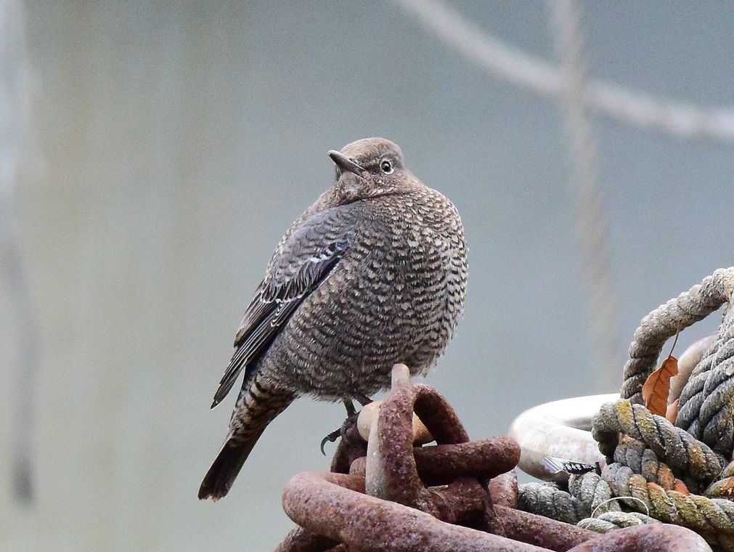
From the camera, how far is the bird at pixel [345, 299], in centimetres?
62.1 centimetres.
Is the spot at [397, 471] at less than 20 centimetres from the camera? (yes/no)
No.
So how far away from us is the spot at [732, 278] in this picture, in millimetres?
439 millimetres.
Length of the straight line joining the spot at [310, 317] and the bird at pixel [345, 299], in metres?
0.025 metres.
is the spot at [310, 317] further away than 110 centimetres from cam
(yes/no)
No.
